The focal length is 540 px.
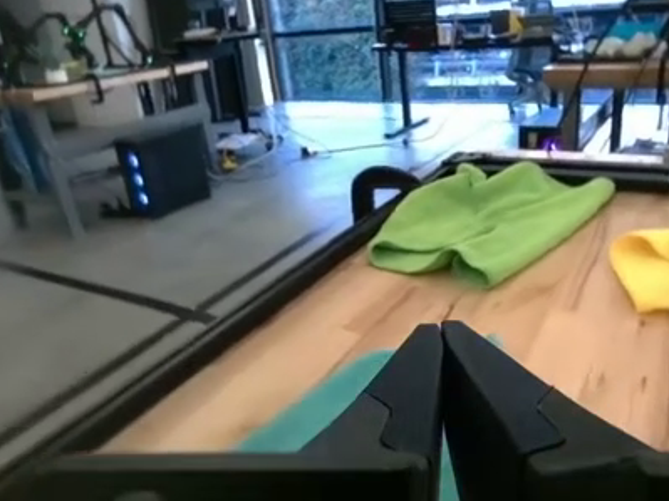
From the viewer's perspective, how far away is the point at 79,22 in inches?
146.84

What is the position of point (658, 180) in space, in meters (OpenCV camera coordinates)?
(0.414, -0.090, 0.656)

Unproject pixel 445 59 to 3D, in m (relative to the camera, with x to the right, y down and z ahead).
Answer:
(0.953, -1.636, 4.575)

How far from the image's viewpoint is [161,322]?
225.2 centimetres

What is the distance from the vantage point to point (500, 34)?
3.853 meters

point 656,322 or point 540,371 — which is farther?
point 656,322

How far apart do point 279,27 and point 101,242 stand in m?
2.856

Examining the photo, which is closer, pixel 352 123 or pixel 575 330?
pixel 575 330

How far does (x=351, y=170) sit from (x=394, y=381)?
3949 mm

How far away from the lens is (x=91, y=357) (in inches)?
81.95

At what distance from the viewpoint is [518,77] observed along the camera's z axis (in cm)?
416.5

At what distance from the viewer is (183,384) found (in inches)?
16.50

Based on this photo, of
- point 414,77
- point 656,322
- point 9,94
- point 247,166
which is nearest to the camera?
point 656,322

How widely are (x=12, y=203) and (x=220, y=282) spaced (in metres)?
1.986

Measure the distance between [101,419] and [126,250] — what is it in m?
2.837

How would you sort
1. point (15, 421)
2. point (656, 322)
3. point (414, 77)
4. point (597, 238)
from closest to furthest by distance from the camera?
1. point (656, 322)
2. point (597, 238)
3. point (15, 421)
4. point (414, 77)

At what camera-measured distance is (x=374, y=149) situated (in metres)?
4.281

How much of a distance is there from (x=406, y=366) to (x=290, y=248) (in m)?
2.709

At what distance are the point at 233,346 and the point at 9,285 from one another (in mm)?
2784

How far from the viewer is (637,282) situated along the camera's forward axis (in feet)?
1.483

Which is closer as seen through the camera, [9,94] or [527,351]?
[527,351]

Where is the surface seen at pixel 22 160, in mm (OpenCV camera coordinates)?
(-1810, -530, 3346)

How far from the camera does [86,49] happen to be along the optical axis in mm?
3403
